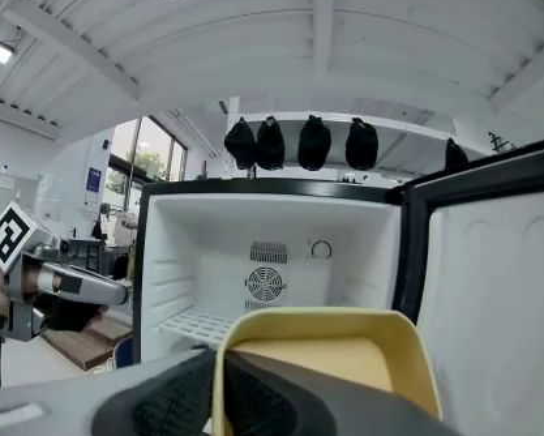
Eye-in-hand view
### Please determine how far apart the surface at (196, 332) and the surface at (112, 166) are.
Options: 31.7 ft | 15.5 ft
15.5 ft

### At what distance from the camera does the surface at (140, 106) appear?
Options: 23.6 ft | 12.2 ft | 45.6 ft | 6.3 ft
6.3 ft

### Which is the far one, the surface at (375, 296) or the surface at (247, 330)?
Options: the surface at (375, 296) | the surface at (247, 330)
the surface at (375, 296)

